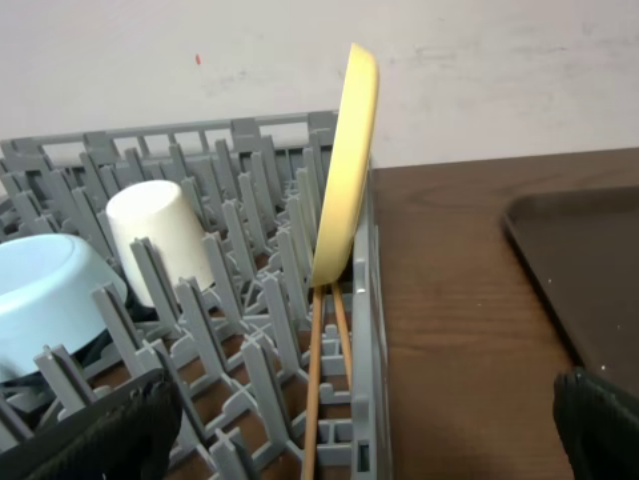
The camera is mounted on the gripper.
measured fingertip distance to the light blue bowl at pixel (15, 306) = 26cm
fingertip-nearest of the grey dish rack at pixel (250, 180), the white cup at pixel (148, 211) = the white cup
range to the pale yellow plate at pixel (354, 127) from gripper tips = 18cm
